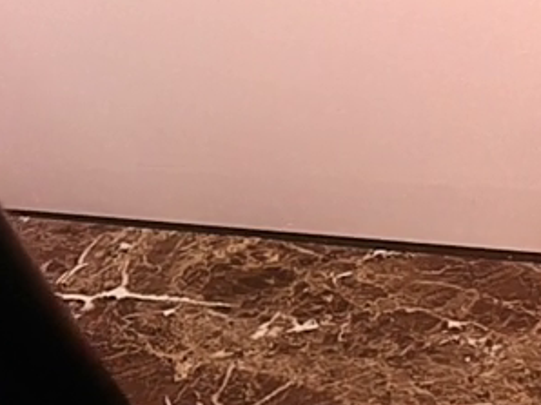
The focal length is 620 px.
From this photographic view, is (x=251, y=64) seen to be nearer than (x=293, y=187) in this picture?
Yes

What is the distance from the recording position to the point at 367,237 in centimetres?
49.0

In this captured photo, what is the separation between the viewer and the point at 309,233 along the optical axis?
1.694 feet

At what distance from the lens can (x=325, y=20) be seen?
40.6cm

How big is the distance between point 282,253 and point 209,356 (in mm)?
111

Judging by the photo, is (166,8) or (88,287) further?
(88,287)

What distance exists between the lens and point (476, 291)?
385mm

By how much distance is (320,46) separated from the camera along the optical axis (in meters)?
0.42

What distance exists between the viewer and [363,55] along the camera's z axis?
0.41 m

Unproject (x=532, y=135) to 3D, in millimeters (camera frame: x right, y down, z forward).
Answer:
(172, -45, 383)

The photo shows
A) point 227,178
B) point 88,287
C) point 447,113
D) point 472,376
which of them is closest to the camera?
point 472,376

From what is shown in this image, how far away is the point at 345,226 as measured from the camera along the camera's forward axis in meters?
0.49

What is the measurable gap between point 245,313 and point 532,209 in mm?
214

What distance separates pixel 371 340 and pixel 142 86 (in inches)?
11.18

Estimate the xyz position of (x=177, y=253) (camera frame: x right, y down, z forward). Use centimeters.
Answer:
(-7.6, 4.1, 50.3)

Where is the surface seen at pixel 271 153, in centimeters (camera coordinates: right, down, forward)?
(0.1, -3.8, 48.9)

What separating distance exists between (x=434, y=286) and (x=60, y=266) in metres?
0.32

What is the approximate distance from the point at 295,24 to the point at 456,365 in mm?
246

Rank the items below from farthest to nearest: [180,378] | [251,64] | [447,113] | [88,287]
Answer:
[88,287] > [251,64] > [447,113] > [180,378]

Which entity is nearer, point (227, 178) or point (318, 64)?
point (318, 64)

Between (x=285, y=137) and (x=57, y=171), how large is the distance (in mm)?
279

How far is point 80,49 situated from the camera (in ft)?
1.70

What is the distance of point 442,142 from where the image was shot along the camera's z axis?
0.42m
